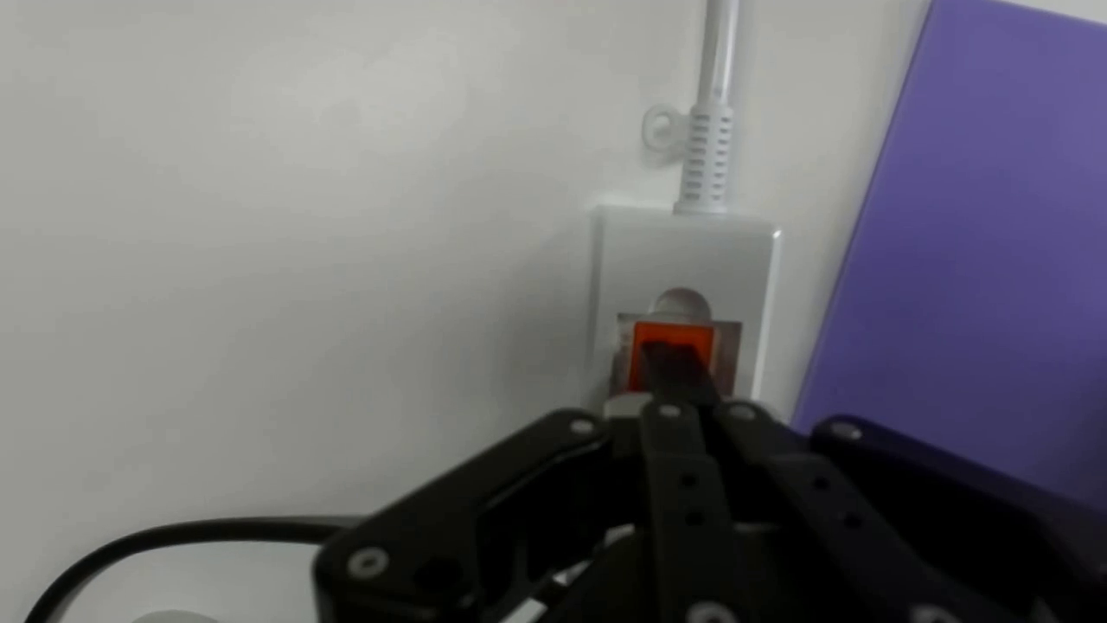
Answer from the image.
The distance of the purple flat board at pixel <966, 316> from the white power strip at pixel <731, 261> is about 96 mm.
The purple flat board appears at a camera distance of 203 mm.
